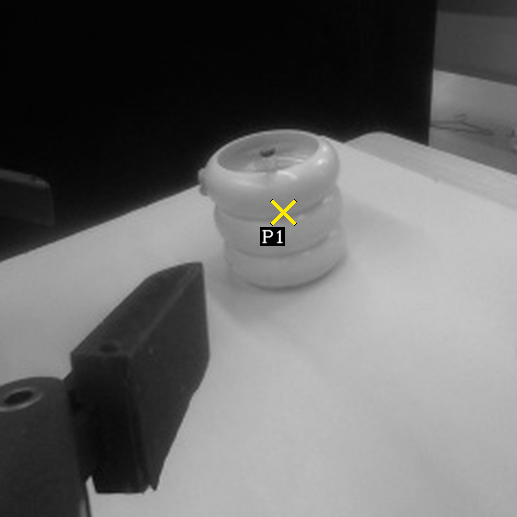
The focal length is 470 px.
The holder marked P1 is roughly 3.7 inches across.
